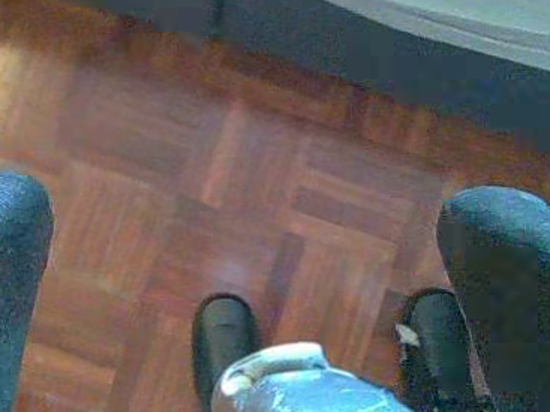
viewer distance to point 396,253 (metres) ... 0.70
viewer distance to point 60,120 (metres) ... 0.65
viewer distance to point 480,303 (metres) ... 0.10
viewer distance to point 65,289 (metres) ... 0.65
